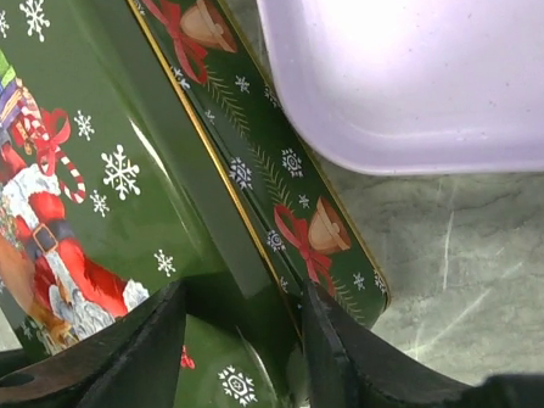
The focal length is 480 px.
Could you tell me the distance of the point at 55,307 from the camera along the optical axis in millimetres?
195

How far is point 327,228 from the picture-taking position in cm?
16.3

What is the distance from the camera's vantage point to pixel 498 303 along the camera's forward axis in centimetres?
16.6

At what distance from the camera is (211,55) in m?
0.152

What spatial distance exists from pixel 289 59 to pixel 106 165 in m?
0.070

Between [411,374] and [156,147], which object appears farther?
[156,147]

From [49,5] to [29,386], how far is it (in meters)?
0.112

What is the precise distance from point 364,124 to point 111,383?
11.8 cm

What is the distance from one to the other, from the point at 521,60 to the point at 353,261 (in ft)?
0.258

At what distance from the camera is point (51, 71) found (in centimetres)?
14.5

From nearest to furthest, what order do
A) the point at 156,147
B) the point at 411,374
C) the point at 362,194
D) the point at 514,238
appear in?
the point at 411,374, the point at 156,147, the point at 514,238, the point at 362,194

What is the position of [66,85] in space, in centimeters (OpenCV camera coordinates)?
(-6.1, -3.5, 14.3)

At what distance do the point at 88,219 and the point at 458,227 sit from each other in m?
0.125

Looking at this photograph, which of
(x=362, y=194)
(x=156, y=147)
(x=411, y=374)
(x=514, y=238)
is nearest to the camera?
(x=411, y=374)

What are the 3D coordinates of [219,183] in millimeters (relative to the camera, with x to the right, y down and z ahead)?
(-15, -6, 137)

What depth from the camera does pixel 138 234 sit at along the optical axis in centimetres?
14.6

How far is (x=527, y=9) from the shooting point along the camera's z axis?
5.03 inches

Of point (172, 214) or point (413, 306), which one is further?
point (413, 306)

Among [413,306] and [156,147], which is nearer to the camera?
[156,147]

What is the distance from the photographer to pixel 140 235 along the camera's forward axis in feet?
0.479

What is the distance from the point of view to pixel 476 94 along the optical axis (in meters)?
0.142

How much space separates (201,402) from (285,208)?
2.79 inches

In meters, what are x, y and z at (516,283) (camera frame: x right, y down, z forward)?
(0.082, 0.027, 0.160)
